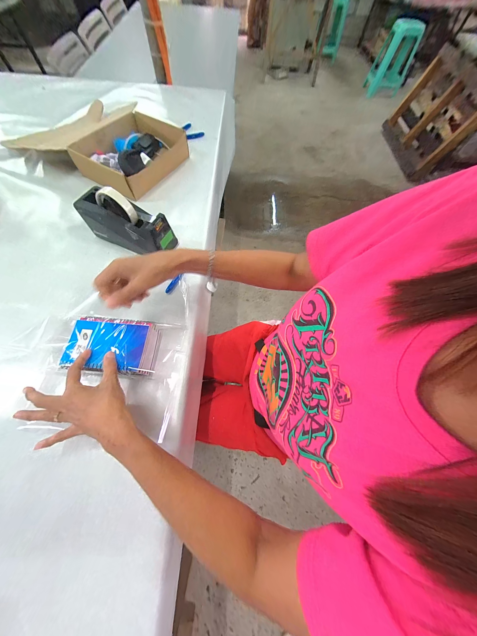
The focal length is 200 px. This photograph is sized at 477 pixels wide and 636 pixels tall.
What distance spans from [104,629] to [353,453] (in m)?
0.381

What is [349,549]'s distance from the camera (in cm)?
16.5

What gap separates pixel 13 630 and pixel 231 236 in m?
1.480

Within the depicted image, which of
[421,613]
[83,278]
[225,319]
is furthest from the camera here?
[225,319]

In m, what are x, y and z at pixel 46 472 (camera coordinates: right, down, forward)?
(-0.300, 0.241, 0.313)

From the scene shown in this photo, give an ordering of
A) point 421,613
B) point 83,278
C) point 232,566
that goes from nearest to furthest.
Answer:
1. point 421,613
2. point 232,566
3. point 83,278

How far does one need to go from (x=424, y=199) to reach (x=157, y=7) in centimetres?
114.8

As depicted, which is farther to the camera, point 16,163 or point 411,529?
point 16,163

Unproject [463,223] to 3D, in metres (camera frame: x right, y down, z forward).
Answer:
(0.166, -0.070, 0.148)

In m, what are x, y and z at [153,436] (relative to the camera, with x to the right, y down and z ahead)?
(-0.139, 0.193, 0.326)

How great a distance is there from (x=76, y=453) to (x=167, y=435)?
15.4cm

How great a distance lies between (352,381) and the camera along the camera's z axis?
0.190 meters

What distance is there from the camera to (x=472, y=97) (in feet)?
4.259

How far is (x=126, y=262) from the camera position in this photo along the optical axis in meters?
0.295

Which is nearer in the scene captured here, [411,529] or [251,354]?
[411,529]

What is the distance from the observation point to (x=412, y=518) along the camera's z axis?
0.135m

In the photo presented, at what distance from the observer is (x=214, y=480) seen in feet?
2.976

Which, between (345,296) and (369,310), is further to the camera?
(345,296)

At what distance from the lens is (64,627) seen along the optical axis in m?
0.246

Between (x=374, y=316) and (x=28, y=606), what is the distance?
527 mm

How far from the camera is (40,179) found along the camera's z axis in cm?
56.9

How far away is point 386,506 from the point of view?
0.150 metres

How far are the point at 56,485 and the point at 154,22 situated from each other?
136.2 centimetres
